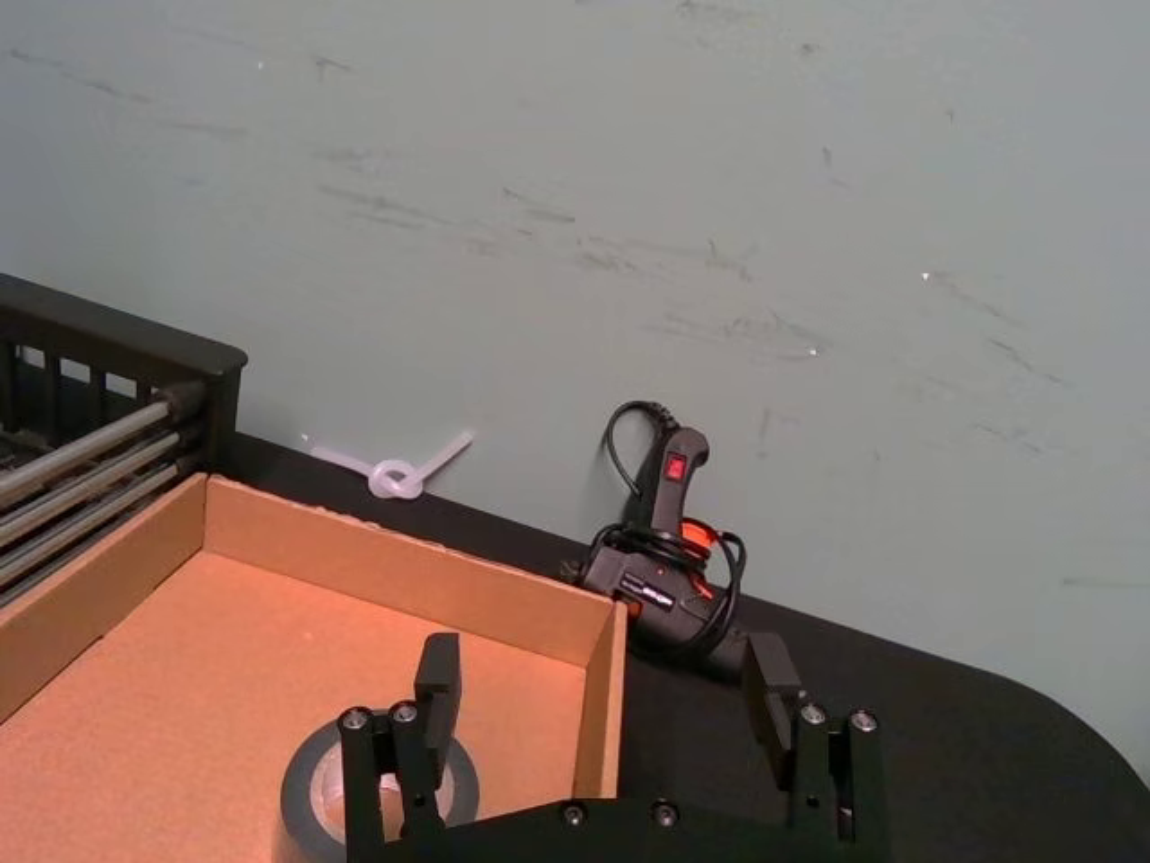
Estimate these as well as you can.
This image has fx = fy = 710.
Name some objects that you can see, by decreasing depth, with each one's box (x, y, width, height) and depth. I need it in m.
1. white cable tie: [309, 430, 165, 70], 0.413 m
2. black heat gun: [575, 401, 171, 279], 0.339 m
3. black metal rack: [0, 273, 246, 333], 0.324 m
4. cardboard box: [0, 476, 625, 387], 0.254 m

